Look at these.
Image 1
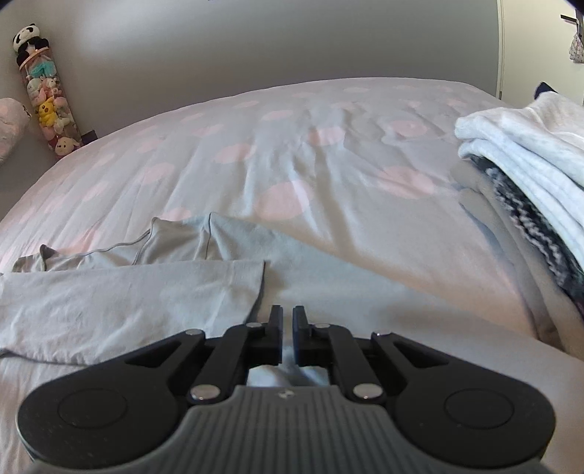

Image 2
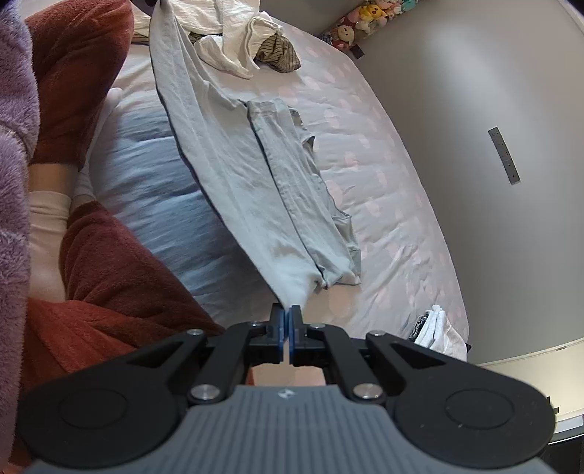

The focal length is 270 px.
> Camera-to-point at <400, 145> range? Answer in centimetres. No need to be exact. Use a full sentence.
Relative to the camera, the point at <400, 145> sits at a depth of 128 cm.
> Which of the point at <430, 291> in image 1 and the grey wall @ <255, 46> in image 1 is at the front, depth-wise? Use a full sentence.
Between the point at <430, 291> in image 1 and the grey wall @ <255, 46> in image 1, the lens is nearest to the point at <430, 291> in image 1.
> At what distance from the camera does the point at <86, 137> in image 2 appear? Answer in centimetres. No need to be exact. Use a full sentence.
From the lens, the point at <86, 137> in image 2 is about 25 cm away.
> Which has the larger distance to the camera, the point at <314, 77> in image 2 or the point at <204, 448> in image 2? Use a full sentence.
Seen from the camera, of the point at <314, 77> in image 2 and the point at <204, 448> in image 2 the further one is the point at <314, 77> in image 2.
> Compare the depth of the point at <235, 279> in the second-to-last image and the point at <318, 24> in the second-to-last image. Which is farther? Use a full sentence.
Of the point at <235, 279> in the second-to-last image and the point at <318, 24> in the second-to-last image, the more remote from the camera is the point at <318, 24> in the second-to-last image.
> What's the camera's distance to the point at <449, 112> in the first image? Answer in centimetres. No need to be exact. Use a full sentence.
The point at <449, 112> in the first image lies at roughly 49 cm from the camera.
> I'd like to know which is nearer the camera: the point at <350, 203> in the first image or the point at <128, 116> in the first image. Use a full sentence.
Of the point at <128, 116> in the first image and the point at <350, 203> in the first image, the one nearer the lens is the point at <350, 203> in the first image.
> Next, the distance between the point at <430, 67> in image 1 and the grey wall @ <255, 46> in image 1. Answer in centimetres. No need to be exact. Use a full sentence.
In the real scene, the point at <430, 67> in image 1 and the grey wall @ <255, 46> in image 1 are separated by 107 cm, point to point.
